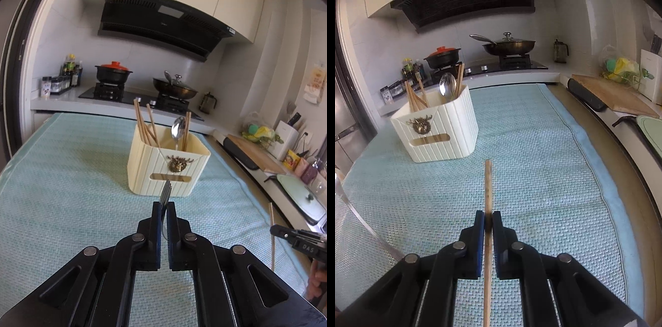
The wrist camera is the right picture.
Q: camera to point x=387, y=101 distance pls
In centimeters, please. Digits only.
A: 70.5
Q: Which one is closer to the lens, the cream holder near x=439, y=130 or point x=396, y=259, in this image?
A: point x=396, y=259
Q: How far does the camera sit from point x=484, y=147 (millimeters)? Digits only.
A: 336
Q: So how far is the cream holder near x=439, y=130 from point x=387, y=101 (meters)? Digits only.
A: 0.780
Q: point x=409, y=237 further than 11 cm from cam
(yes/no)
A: Yes
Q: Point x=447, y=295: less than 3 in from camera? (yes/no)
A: Yes
